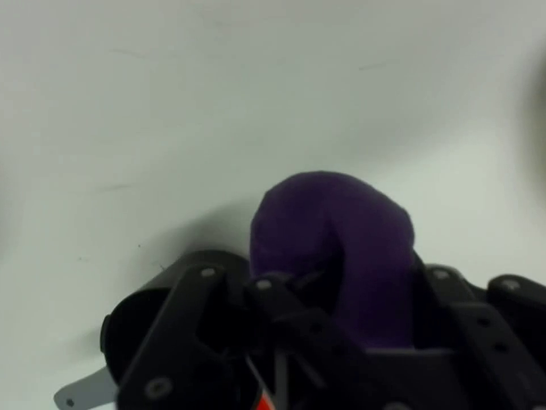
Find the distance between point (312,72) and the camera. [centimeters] Close to 29.3 cm.
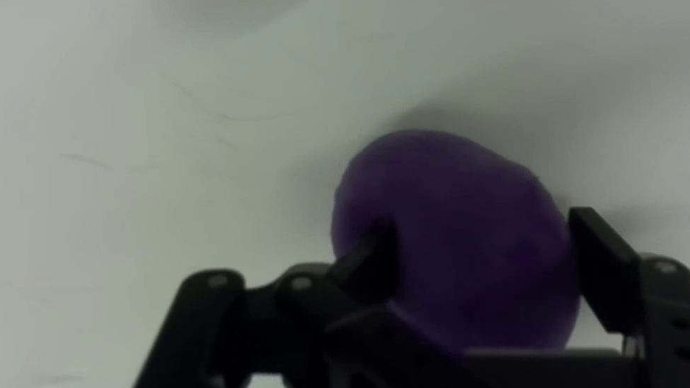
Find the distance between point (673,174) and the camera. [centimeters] Close to 16.3 cm.
